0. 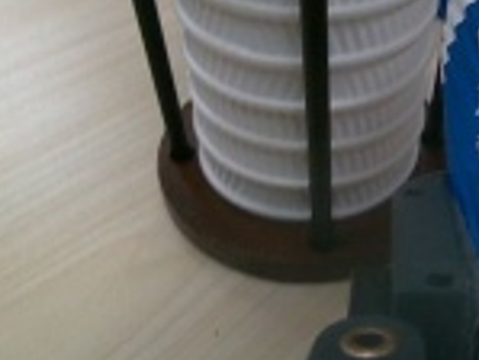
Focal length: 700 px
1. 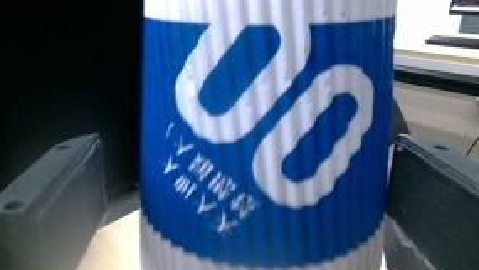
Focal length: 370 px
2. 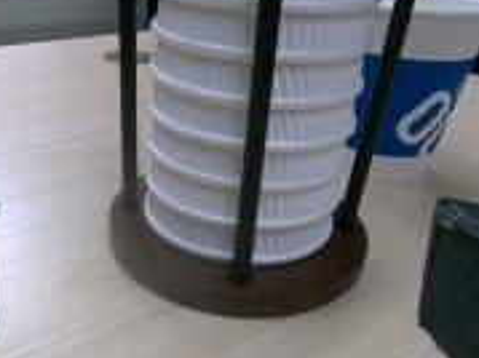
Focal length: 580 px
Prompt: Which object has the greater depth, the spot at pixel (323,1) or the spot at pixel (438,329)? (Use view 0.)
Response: the spot at pixel (323,1)

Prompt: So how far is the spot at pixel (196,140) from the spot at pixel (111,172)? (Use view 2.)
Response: 115 mm

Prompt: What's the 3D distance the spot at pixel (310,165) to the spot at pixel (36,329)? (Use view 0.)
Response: 96 mm

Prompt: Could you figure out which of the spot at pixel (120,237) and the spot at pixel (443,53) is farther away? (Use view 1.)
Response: the spot at pixel (443,53)

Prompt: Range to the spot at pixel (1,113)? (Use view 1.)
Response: 1093 mm

